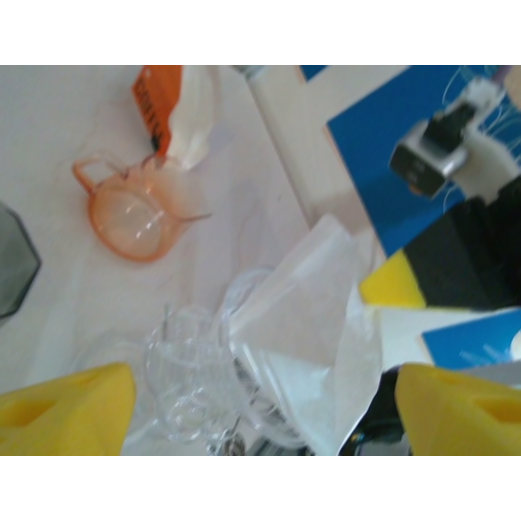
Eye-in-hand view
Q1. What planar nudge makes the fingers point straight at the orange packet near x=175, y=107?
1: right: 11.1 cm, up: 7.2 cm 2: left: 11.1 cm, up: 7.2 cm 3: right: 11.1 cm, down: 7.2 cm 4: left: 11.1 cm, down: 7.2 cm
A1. 2

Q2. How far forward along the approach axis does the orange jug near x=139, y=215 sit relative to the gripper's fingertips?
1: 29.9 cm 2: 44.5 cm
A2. 1

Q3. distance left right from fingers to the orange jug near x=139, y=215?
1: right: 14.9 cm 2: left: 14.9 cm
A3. 2

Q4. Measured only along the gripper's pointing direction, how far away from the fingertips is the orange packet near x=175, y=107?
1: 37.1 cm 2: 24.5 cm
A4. 1

